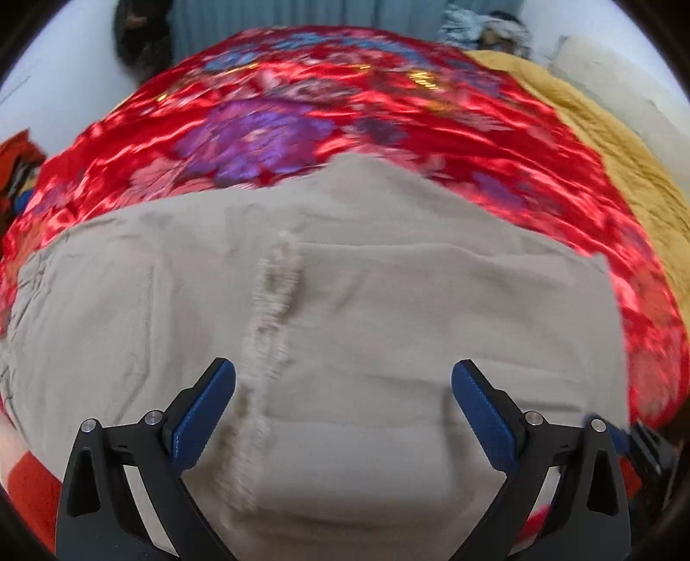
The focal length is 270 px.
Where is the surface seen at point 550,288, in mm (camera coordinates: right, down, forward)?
(168, 2, 166)

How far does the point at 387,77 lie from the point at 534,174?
294 millimetres

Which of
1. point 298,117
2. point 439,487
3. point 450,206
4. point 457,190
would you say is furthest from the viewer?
point 298,117

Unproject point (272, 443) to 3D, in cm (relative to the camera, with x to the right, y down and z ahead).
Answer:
(-3.1, 7.1, 10.2)

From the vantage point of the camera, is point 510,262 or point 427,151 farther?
point 427,151

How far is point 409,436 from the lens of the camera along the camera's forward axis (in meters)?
0.111

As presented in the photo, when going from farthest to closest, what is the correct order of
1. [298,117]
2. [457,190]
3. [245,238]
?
1. [298,117]
2. [457,190]
3. [245,238]

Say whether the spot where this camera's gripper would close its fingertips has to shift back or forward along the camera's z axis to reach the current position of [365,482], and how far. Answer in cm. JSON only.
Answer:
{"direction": "back", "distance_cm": 3.4}

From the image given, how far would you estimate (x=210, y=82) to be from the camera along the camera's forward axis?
300mm

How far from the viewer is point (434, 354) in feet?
0.444

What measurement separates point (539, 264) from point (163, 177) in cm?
35.8

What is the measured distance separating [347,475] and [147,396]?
4.13 inches

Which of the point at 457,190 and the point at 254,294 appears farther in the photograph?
the point at 457,190

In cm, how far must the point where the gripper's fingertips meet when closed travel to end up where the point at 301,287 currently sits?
4.4

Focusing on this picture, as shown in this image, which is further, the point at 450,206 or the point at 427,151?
the point at 427,151

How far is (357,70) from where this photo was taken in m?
0.346

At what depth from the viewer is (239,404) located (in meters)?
0.109

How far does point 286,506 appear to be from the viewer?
3.35 inches

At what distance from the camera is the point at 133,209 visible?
15.6 cm

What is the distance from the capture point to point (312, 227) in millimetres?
170

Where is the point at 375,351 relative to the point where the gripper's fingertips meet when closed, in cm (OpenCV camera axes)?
(1.7, -0.1, 0.2)

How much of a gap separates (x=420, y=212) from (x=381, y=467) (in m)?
0.163

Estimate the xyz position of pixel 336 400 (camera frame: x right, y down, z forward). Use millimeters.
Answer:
(-3, 54, 118)

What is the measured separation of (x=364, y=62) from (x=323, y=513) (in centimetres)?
69.6

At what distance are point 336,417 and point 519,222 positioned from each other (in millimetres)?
237

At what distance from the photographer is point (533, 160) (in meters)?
0.293

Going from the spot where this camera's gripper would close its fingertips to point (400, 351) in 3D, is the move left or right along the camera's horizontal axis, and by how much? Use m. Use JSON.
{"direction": "right", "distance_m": 0.031}
